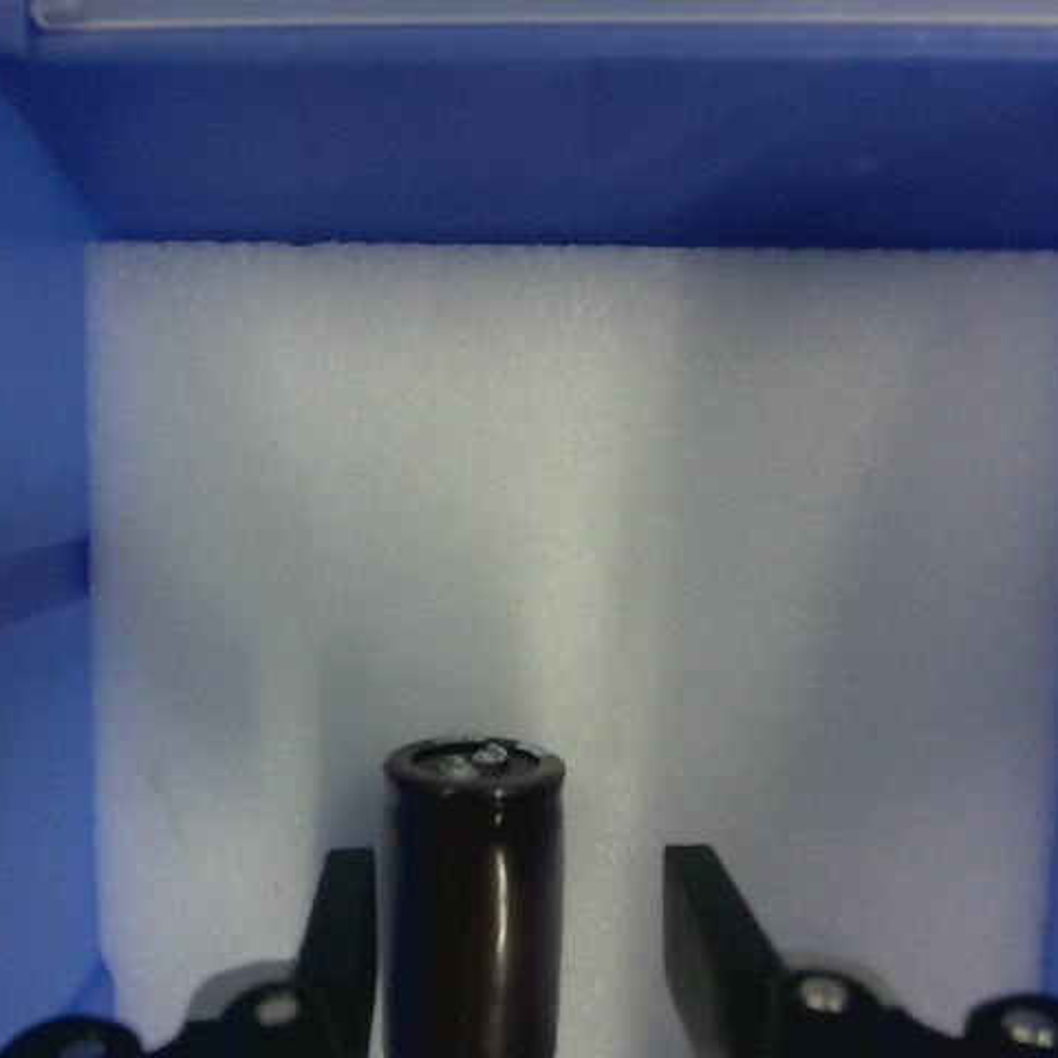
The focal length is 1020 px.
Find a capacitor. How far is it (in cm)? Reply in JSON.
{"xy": [472, 803], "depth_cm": 16.0}
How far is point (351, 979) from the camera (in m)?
0.119
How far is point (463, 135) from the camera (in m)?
0.160
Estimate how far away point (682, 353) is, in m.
0.189
